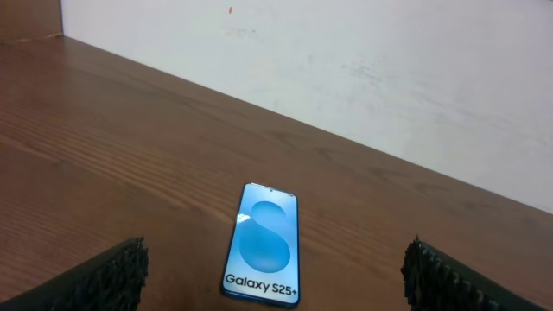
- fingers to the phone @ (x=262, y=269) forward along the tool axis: 12.5 cm.
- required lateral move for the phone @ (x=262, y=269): Left.
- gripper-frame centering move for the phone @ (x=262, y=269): Left by 1.6 cm / down by 14.6 cm.
